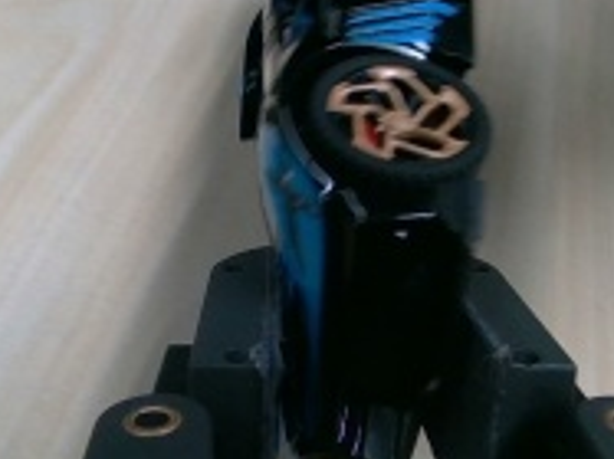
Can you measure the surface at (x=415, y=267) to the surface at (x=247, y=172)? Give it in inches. 3.3 inches
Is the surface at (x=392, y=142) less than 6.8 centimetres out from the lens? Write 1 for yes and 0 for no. 0
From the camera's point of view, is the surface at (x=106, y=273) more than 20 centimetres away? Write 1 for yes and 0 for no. 0
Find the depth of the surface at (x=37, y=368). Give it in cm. 12.6 centimetres
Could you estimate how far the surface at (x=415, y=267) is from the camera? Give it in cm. 8.6 centimetres
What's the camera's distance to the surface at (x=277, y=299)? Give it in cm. 9.1 centimetres
